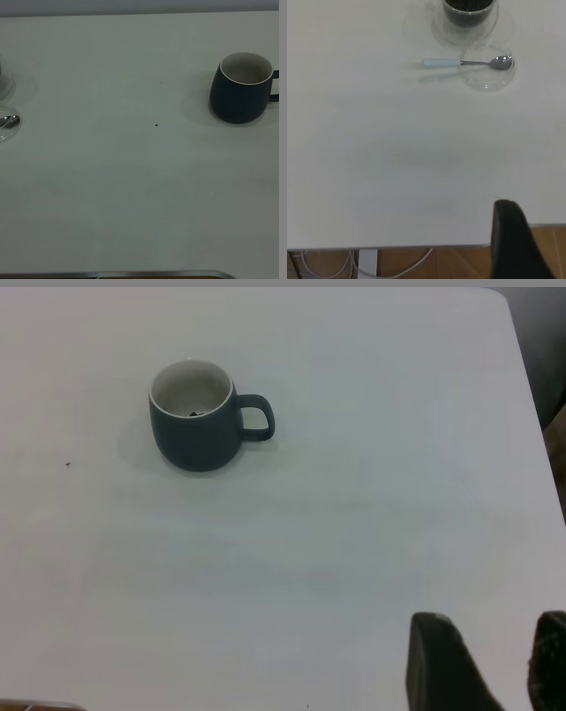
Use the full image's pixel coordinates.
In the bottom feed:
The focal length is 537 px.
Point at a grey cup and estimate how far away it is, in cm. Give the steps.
Location: (196, 419)
Edge pixels: (175, 363), (233, 457)
Span in pixels = √((233 − 175)² + (457 − 363)²) = 110 px
True span ≈ 10.8 cm
Depth = focal length × true span / span in pixels = 537 × 10.8 / 110 = 52.7 cm
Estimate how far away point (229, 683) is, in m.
0.45
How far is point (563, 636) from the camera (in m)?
0.11
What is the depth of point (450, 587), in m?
0.49
